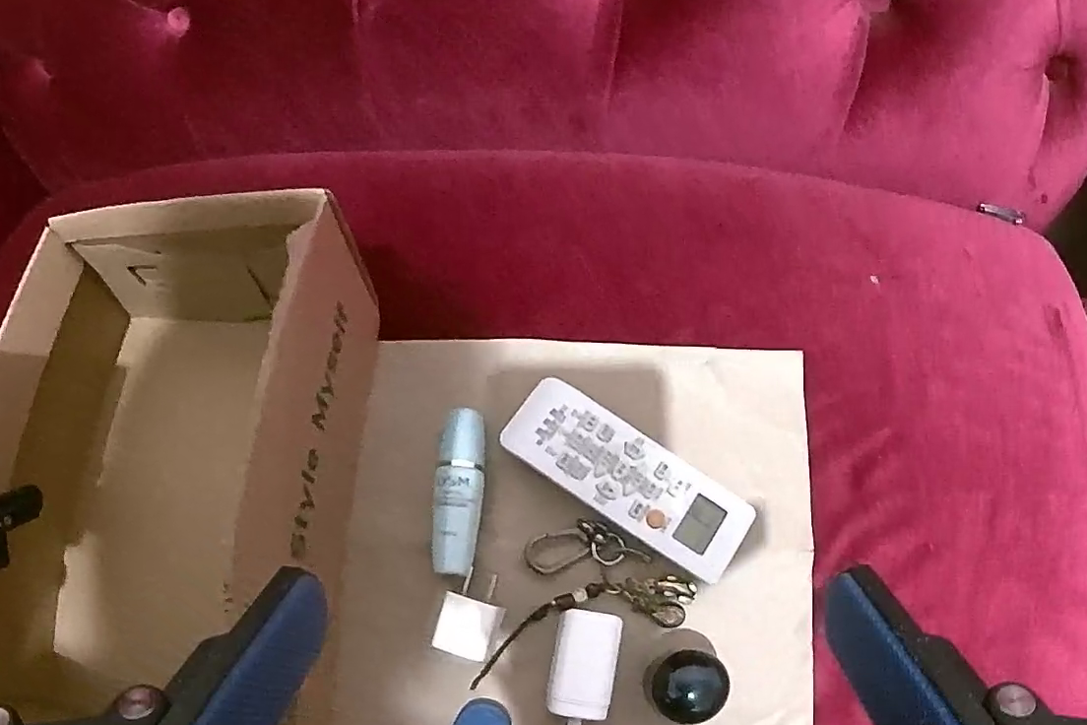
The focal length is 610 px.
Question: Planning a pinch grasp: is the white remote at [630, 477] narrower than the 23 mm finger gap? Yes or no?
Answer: no

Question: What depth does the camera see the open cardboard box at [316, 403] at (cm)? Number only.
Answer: 25.9

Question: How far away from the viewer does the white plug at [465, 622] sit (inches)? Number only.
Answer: 10.3

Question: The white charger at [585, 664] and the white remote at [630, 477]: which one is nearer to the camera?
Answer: white charger

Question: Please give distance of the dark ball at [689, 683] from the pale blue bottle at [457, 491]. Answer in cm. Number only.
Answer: 14.2

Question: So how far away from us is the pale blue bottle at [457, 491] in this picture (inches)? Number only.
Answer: 11.4

